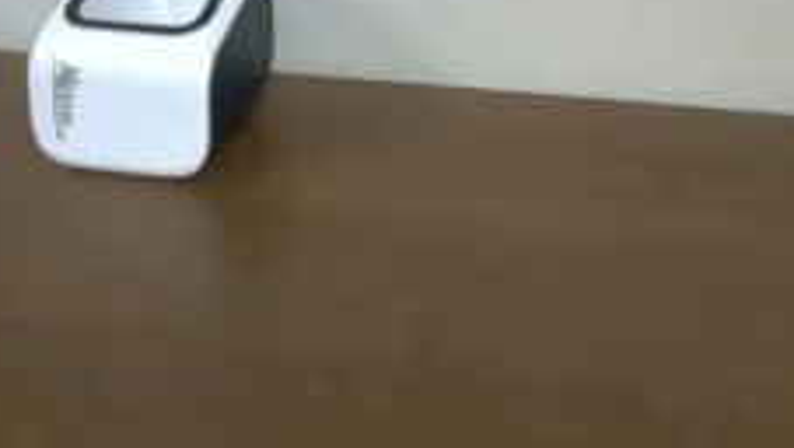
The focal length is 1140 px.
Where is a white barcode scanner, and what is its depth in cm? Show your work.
Position in the image: (148, 57)
Opposite edges: (33, 50), (271, 50)
Size in pixels = 271 − 33 = 238 px
Real size ≈ 11.6 cm
Depth = focal length × real size / size in pixels = 1140 × 11.6 / 238 = 55.6 cm
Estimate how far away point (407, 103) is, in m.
0.622
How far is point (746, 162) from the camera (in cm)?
56.6
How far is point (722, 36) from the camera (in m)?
0.609
